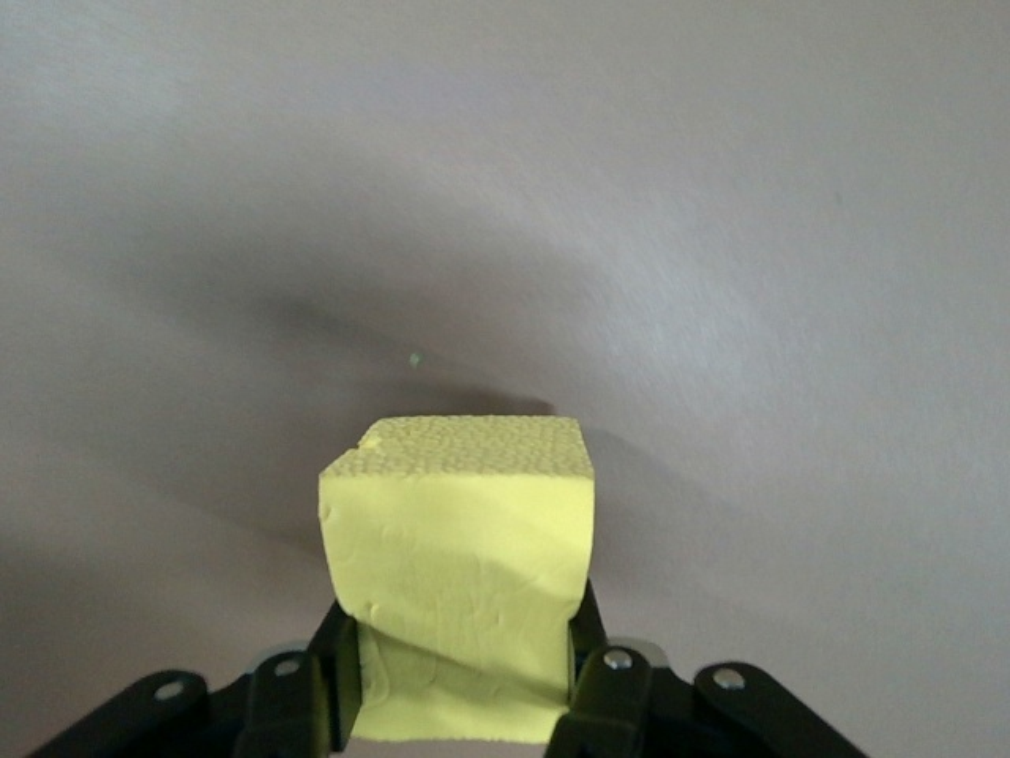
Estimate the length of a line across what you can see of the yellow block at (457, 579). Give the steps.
Actual size ~ 5.2 cm
Opposite edges: (333, 579), (586, 579)
Size in the image = 586 - 333 = 253 px
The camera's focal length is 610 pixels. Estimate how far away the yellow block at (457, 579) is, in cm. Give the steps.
Distance from the camera = focal length * actual size / size in the image = 610 * 5.2 / 253 = 12.5 cm
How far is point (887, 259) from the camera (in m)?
0.18
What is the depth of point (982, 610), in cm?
20.1
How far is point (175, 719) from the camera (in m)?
0.10
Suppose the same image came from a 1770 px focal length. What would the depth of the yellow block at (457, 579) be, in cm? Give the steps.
Distance from the camera = focal length * actual size / size in the image = 1770 * 5.2 / 253 = 36.4 cm
